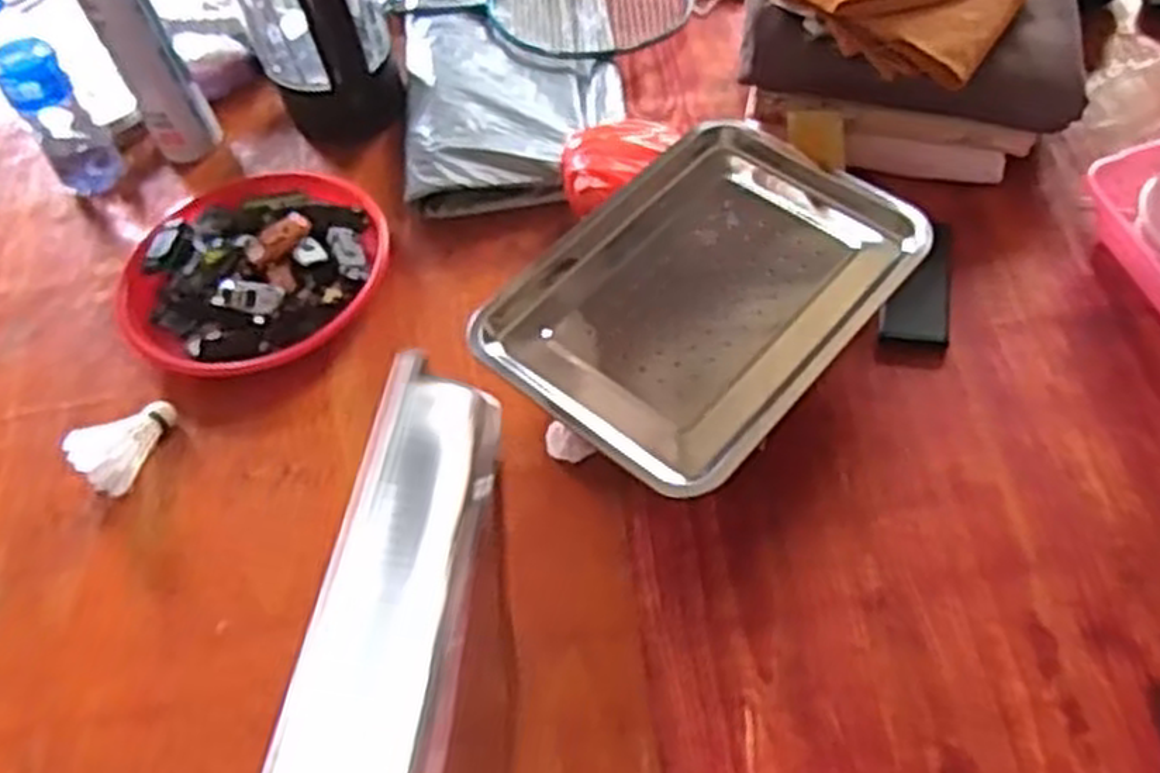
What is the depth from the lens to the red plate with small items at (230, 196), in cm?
101.7
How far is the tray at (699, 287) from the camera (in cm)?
89.8
